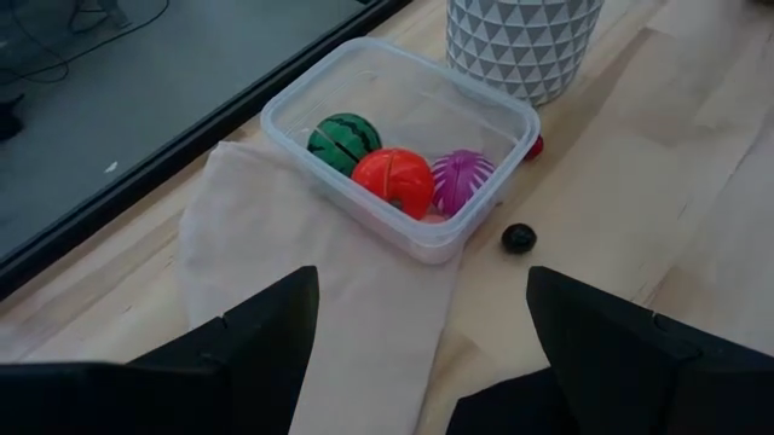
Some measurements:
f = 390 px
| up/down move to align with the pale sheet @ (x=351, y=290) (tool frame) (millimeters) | down by 94 |
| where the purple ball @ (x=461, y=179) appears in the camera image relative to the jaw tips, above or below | above |
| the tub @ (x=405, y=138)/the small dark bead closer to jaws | small dark bead |
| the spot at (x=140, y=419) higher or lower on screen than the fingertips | lower |
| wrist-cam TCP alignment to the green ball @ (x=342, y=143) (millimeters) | left by 46, up by 9 |
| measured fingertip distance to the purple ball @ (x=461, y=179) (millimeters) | 187 |
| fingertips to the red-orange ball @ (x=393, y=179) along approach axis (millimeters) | 162 |
